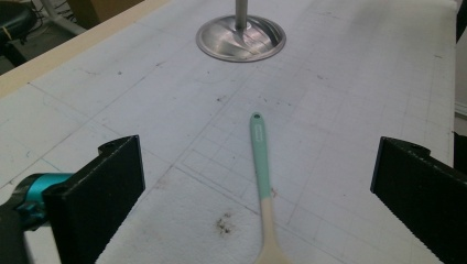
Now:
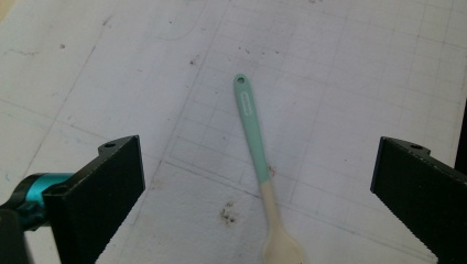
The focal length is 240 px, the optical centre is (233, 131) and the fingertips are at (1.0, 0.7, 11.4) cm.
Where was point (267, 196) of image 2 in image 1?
[266, 212]
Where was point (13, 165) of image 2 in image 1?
[38, 146]
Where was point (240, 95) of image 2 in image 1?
[254, 126]
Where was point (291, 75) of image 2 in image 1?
[299, 121]
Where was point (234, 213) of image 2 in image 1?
[230, 225]
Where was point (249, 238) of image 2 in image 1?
[241, 252]
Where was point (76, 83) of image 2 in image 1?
[120, 97]
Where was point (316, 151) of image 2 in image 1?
[317, 182]
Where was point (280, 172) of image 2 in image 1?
[281, 194]
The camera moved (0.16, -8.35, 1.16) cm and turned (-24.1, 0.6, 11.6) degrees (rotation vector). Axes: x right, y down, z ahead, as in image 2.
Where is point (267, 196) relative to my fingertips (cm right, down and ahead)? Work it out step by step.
Same point in image 1: (266, 212)
Lens distortion: small
Without the rotation = (266, 212) rotated by (24.1, -0.6, -11.6) degrees = (267, 101)
Shift in y = 101 - 196 = -95 px
Pixels from centre = 101 - 131 = -30 px
Depth = (focal length × move down - pixels from centre × move ahead) / shift = (240 × (-8.35) - (-30) × 1.16) / (-95) = (-2004 - (-34.8)) / (-95) = -1969.2 / (-95) = 20.7 cm
Right of the camera = (x - centre x) × depth / focal length = (267 - 233) × 20.7 / 240 = 2.9 cm
Down from the camera = (y - centre y) × depth / focal length = (196 - 131) × 20.7 / 240 = 5.6 cm
Offset = (right, down, depth) - fingertips = (2.9, 5.6, 20.7) - (1.0, 0.7, 11.4) = (1.9, 4.9, 9.3) cm
Between the fingers? no
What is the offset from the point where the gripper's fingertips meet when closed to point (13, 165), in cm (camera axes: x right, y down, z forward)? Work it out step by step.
Same point in image 1: (38, 146)
Lens distortion: small
Without the rotation = (38, 146) rotated by (24.1, -0.6, -11.6) degrees = (25, 84)
Shift in y = 84 - 165 = -81 px
Pixels from centre = 84 - 131 = -47 px
Depth = (focal length × move down - pixels from centre × move ahead) / shift = (240 × (-8.35) - (-47) × 1.16) / (-81) = (-2004 - (-54.52)) / (-81) = -1949.48 / (-81) = 24.1 cm
Right of the camera ≈ -22.3 cm
Down from the camera ≈ 3.4 cm
Offset = (right, down, depth) - fingertips = (-22.3, 3.4, 24.1) - (1.0, 0.7, 11.4) = (-23.3, 2.7, 12.7) cm
Between the fingers? no
